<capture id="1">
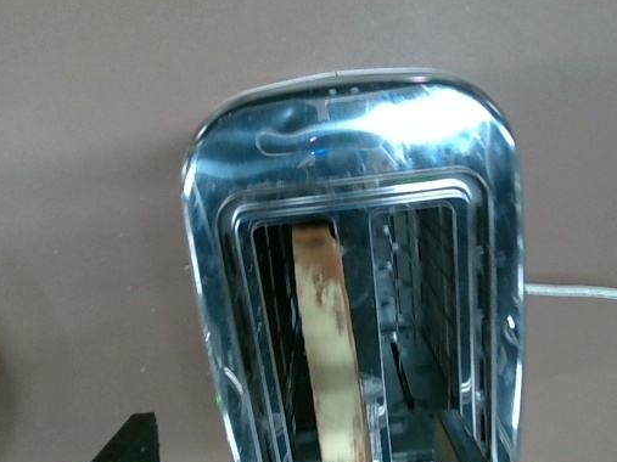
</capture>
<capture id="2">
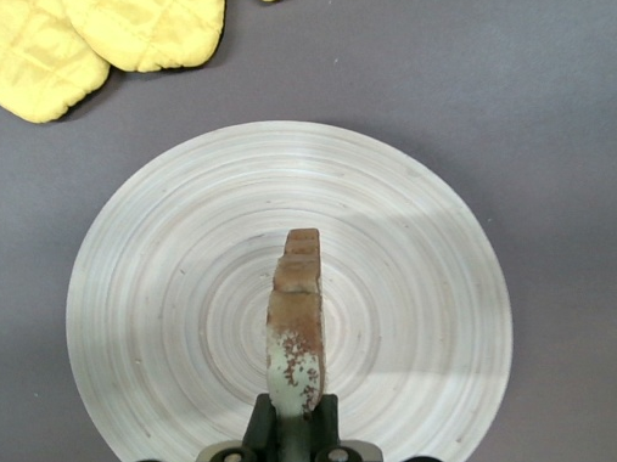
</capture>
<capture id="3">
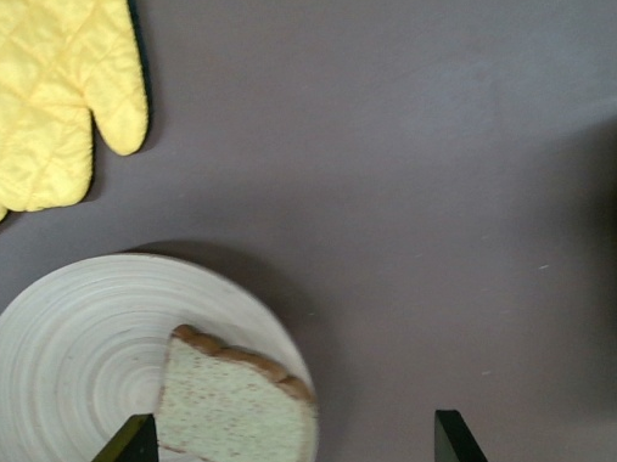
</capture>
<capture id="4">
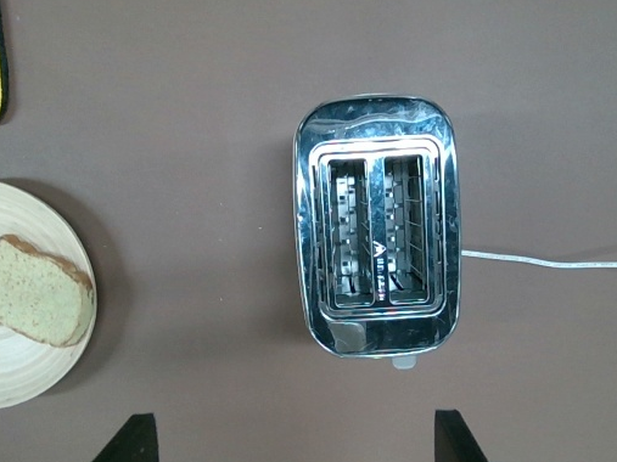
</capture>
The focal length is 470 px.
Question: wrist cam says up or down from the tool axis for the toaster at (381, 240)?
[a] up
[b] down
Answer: a

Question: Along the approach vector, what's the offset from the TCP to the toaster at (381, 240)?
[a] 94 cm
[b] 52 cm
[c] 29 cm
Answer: c

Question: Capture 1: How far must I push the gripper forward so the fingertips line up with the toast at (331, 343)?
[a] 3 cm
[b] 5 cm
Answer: b

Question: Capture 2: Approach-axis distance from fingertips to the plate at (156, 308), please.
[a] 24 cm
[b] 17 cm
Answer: b

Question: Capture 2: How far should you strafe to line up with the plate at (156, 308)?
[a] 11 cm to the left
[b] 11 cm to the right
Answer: a

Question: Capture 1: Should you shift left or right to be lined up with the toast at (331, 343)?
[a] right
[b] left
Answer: a

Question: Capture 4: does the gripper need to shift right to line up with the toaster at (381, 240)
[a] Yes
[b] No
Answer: a

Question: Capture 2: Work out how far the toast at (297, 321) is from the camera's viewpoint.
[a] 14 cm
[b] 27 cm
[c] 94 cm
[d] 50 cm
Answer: a

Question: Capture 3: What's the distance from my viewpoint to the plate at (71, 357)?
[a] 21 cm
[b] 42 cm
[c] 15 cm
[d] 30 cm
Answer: b

